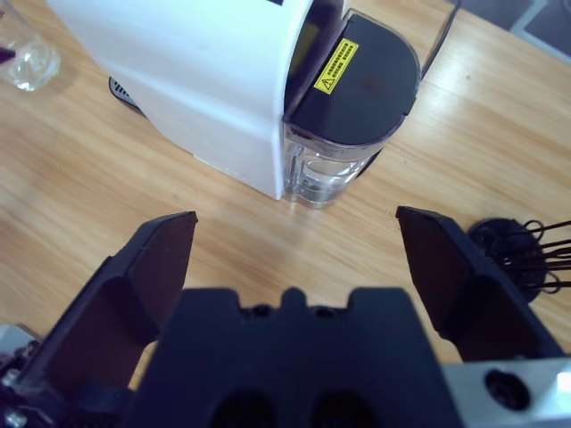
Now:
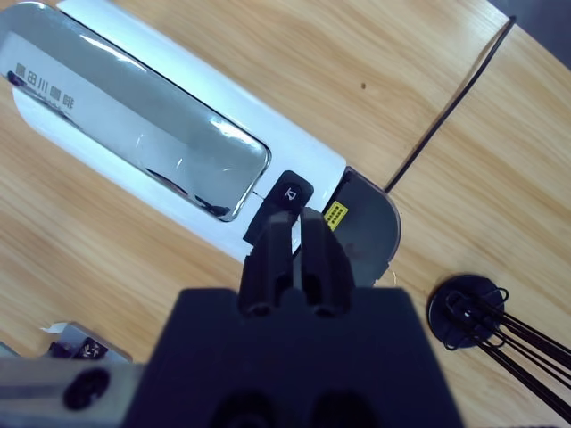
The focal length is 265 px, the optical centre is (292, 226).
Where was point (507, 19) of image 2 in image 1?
[453, 7]
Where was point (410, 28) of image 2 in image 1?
[376, 18]
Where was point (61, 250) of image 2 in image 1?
[23, 232]
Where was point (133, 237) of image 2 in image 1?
[111, 210]
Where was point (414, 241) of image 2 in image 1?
[427, 189]
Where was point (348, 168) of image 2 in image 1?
[352, 10]
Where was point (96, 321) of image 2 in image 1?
[50, 322]
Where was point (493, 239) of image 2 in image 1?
[506, 180]
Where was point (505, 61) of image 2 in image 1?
[461, 35]
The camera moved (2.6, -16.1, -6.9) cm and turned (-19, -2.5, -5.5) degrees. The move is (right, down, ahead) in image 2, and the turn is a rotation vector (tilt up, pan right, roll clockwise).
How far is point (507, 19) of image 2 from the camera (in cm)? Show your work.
In image 1: (453, 7)
Lens distortion: too large to triangulate
Depth ≈ 33.7 cm
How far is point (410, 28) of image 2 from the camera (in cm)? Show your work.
In image 1: (376, 18)
Lens distortion: small
Without the rotation = (376, 18) rotated by (19, 2.5, 5.5) degrees = (464, -176)
Disparity in y = -176 − 28 = -204 px
Pixels from centre = -176 − 226 = -402 px
Depth = (focal length × move down − pixels from centre × move ahead) / disparity = (265 × (-16.1) − (-402) × (-6.9)) / (-204) = (-4266.5 − 2773.8) / (-204) = -7040.3 / (-204) = 34.5 cm
